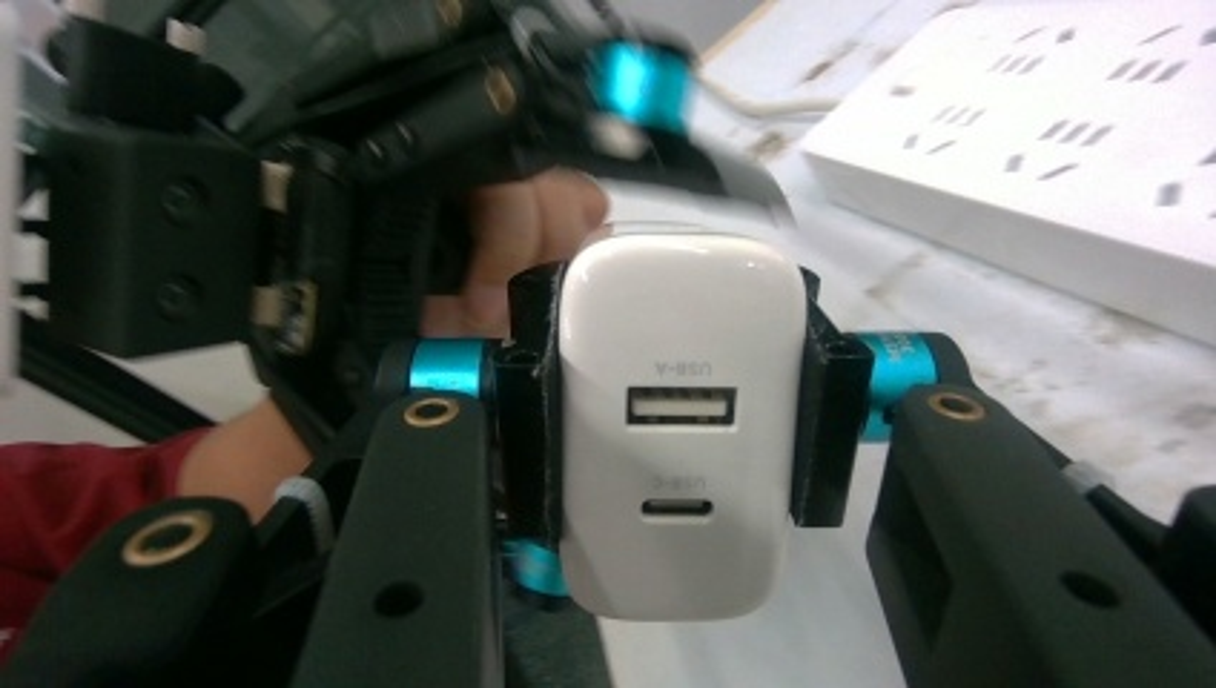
[request] Determine the physical width of the white charger located at (681, 316). A rough figure will do.
[reply] 3 centimeters
